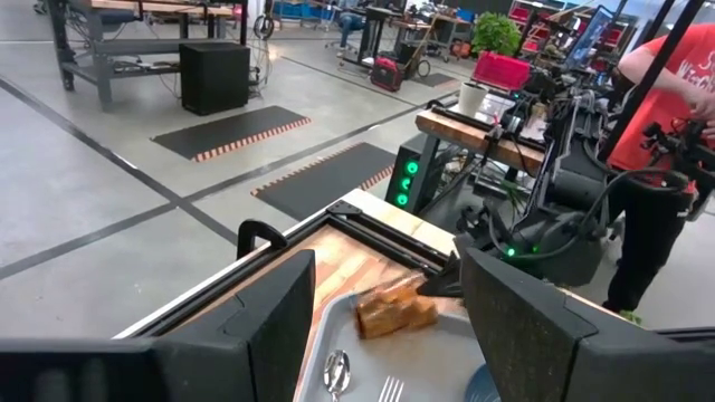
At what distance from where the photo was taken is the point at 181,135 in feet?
9.695

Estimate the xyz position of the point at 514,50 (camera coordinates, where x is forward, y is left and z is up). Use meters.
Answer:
(1.914, -0.823, 0.815)

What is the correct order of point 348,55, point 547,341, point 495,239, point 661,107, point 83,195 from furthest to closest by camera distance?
point 348,55 → point 83,195 → point 661,107 → point 495,239 → point 547,341

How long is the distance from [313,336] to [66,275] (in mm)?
1615

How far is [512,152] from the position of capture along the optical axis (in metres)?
1.537

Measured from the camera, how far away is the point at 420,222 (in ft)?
2.820

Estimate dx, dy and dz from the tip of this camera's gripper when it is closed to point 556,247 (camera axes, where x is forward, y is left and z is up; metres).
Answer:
(0.276, -0.201, -0.028)

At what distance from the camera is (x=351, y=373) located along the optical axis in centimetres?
49.9

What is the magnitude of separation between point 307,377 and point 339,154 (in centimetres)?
286.6

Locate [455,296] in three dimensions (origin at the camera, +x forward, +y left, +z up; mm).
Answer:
(492, -130, -126)

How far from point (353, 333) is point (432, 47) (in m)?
6.574

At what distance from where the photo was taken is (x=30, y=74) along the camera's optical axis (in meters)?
3.357

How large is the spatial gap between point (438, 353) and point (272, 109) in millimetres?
3717

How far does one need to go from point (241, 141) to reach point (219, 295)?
9.023 feet

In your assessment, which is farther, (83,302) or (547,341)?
(83,302)

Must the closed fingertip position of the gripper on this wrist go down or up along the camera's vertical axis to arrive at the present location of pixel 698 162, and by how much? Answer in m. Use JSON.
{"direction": "up", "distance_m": 0.174}

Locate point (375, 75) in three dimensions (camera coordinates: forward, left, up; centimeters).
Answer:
(561.6, -24.8, 199.5)

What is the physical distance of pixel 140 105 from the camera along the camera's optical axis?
3.298 meters

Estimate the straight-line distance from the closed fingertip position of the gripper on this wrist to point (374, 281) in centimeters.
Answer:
57.2

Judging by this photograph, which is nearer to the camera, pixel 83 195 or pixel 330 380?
pixel 330 380

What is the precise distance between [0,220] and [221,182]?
3.661 ft

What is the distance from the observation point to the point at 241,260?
2.029ft

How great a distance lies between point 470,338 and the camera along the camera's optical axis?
591 mm

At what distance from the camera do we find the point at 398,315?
1.877 feet

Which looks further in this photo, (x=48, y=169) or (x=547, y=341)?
(x=48, y=169)

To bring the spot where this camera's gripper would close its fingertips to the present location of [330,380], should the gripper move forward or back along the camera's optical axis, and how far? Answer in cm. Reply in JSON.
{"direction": "forward", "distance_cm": 37.0}

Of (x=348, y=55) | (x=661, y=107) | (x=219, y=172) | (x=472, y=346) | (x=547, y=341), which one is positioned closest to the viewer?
(x=547, y=341)
